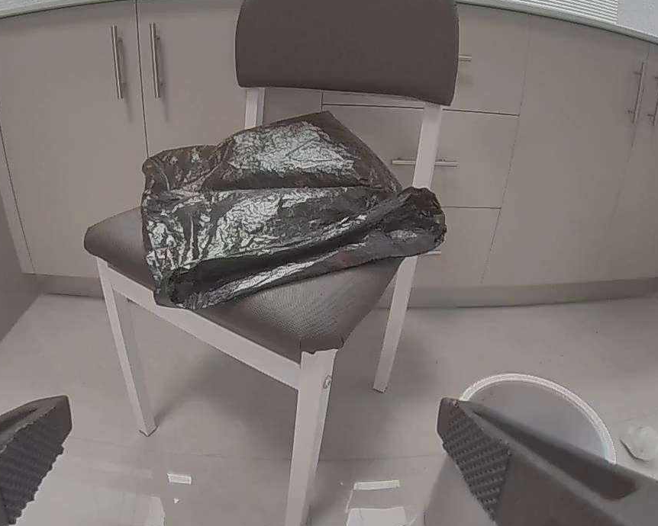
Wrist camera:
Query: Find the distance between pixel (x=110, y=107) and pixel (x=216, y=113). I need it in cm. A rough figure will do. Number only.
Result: 23
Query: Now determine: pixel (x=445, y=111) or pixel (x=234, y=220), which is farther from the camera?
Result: pixel (x=445, y=111)
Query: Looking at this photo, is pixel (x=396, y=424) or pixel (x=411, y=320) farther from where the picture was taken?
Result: pixel (x=411, y=320)
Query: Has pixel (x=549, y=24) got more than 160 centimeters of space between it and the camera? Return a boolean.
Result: False
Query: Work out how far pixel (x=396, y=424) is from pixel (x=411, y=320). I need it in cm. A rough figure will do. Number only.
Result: 36
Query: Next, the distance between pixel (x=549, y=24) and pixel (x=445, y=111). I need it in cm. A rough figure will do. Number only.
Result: 31
